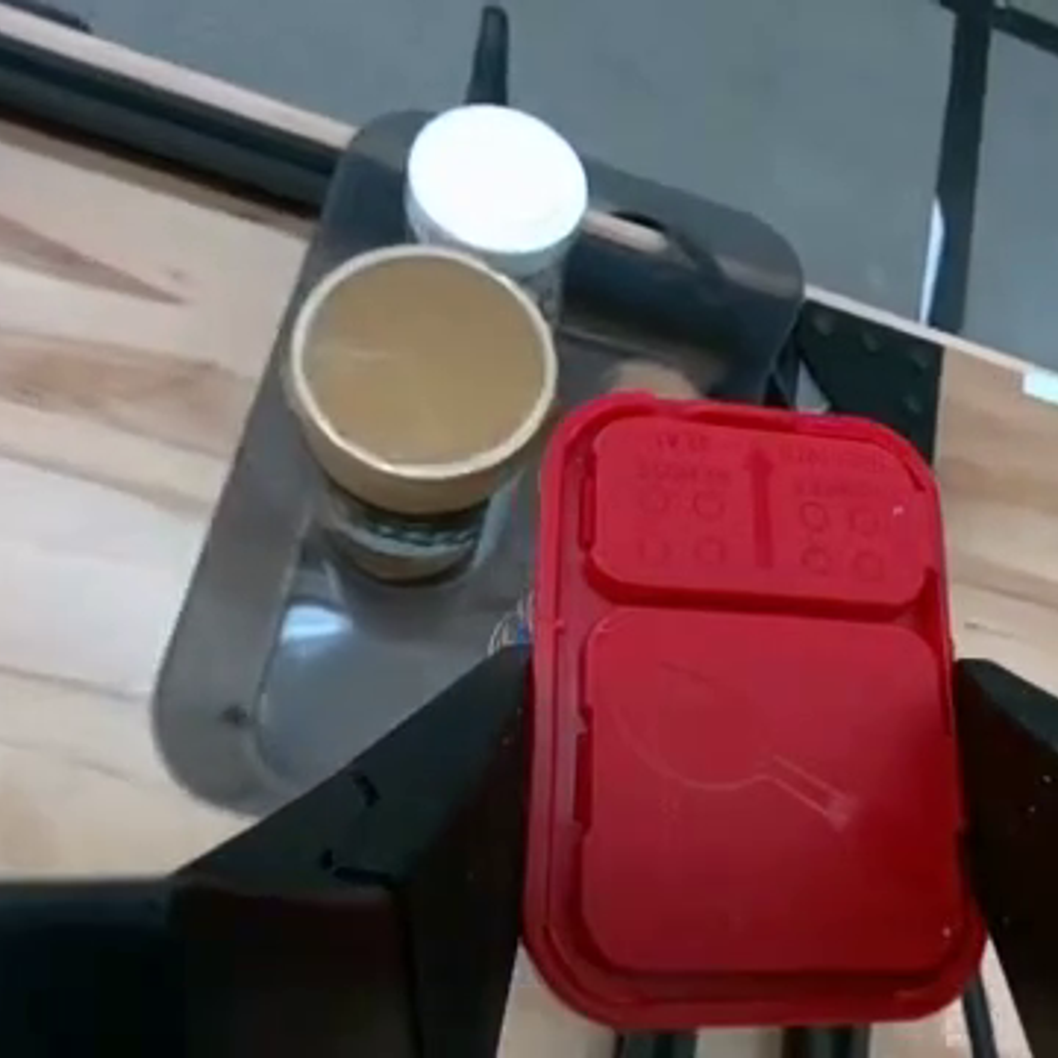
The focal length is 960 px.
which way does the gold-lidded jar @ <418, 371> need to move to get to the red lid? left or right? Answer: right
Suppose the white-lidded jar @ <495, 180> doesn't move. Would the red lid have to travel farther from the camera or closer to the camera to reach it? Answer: farther
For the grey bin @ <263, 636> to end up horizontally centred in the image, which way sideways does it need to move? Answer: right
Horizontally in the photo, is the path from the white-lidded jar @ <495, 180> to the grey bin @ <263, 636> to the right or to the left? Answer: left
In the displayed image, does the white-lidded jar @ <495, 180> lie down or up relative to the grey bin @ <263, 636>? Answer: up
